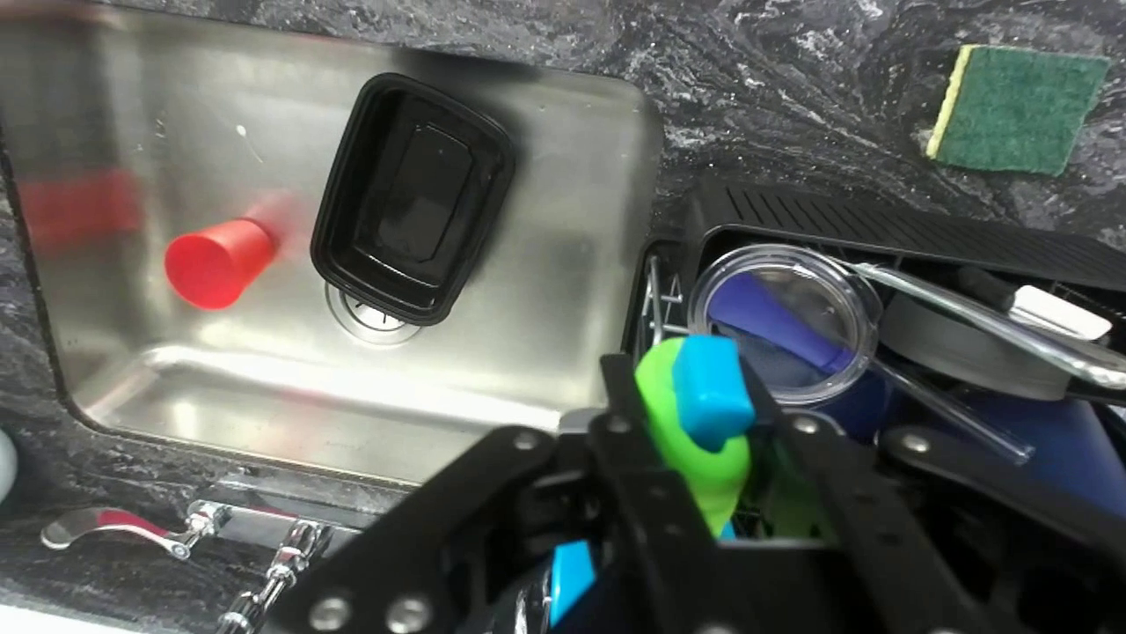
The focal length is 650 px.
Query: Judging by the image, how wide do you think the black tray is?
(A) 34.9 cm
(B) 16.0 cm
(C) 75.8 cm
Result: (B)
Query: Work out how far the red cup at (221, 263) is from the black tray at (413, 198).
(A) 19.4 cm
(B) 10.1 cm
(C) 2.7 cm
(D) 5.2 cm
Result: (A)
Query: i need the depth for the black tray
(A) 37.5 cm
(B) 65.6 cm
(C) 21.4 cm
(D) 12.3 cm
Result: (B)
